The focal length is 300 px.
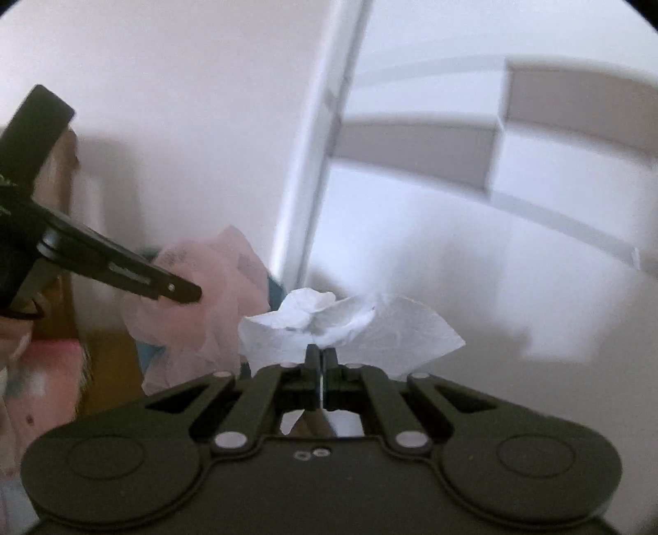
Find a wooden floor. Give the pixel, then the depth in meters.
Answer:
(111, 371), 0.511 meters

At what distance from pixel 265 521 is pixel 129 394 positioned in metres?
0.601

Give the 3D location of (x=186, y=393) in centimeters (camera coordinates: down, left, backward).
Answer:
(3.2, 4.1, -8.2)

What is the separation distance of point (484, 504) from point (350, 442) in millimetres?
31

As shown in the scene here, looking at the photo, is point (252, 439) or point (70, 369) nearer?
point (252, 439)

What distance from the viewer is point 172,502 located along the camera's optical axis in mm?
36

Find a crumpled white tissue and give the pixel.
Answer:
(350, 325)

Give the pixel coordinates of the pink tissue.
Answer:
[206, 305]

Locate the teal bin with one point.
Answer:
(274, 290)

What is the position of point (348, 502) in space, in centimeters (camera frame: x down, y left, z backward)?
(3.6, -0.5, -4.1)

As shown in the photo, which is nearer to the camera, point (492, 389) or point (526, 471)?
point (526, 471)

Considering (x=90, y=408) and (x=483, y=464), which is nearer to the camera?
(x=483, y=464)

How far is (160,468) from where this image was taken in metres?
0.044

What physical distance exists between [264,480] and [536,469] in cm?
5.4

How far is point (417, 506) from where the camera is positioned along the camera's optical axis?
39 millimetres

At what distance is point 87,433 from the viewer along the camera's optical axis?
0.157 ft

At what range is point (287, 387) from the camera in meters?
0.095

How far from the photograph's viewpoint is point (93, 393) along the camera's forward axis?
0.437 m

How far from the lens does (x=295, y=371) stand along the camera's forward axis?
4.03 inches

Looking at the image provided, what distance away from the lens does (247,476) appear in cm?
4.7

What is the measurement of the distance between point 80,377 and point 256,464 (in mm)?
600
